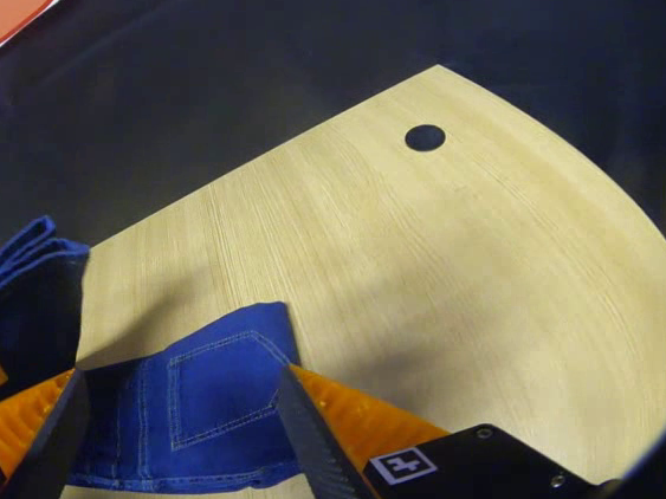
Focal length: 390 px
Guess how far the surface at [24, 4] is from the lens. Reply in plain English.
About 21.1 cm.
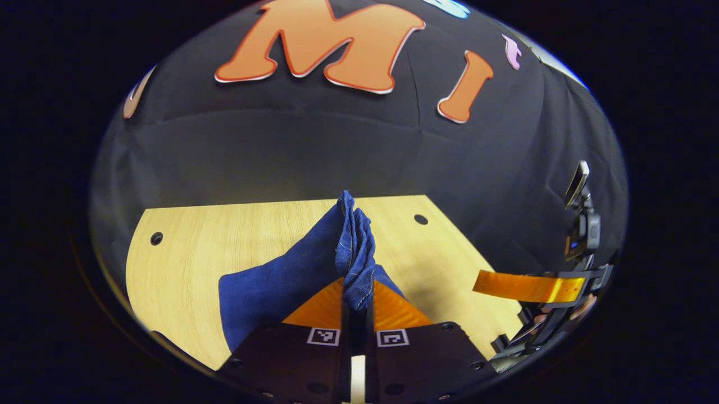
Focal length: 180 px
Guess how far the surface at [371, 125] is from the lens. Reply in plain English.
About 40.7 cm.
